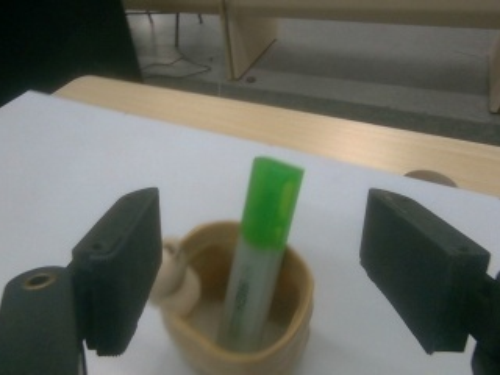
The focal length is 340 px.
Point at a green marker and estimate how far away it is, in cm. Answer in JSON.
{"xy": [275, 178], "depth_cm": 15.1}
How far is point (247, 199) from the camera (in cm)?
16.2
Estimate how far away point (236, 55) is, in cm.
170.1
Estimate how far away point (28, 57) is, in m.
1.030
